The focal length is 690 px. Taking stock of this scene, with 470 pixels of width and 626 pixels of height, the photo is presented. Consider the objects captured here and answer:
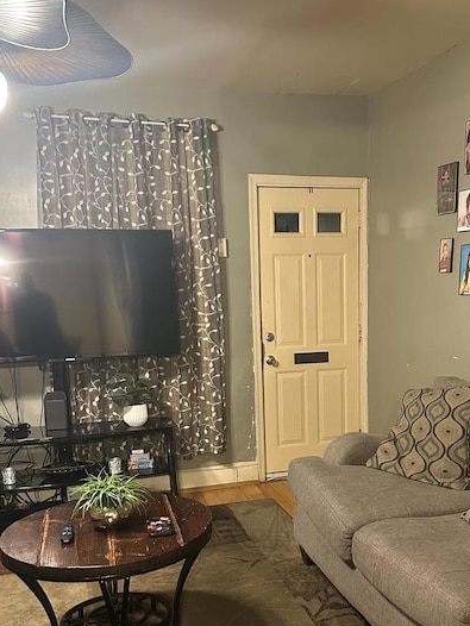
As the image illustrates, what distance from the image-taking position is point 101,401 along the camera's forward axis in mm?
4647

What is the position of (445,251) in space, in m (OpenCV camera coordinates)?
(1.27, -0.37, 4.15)

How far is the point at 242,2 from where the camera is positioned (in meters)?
3.35

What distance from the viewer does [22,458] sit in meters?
4.57

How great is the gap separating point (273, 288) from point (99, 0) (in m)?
2.31

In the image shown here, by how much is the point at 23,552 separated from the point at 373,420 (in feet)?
10.7

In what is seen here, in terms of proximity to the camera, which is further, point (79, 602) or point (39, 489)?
point (39, 489)

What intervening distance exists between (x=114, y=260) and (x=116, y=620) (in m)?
2.44

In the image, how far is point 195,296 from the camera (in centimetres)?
485

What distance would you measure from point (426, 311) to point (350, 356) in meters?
1.02

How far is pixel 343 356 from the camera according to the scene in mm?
5255

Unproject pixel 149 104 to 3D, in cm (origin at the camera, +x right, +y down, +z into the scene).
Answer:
(-55, -136, 479)

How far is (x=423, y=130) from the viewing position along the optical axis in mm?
4431

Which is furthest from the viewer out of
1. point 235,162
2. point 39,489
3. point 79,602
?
point 235,162

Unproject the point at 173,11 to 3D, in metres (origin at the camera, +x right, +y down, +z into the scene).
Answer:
(-0.28, -1.40, 3.45)

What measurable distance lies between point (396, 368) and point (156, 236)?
1863 millimetres

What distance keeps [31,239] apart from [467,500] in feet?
9.64

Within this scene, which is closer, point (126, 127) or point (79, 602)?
point (79, 602)

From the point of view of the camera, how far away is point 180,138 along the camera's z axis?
479 centimetres

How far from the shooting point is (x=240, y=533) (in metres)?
4.01

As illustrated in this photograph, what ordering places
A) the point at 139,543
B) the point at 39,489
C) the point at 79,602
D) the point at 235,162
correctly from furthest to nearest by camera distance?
the point at 235,162
the point at 39,489
the point at 79,602
the point at 139,543

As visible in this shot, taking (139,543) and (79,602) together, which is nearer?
(139,543)

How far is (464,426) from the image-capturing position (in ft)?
10.6
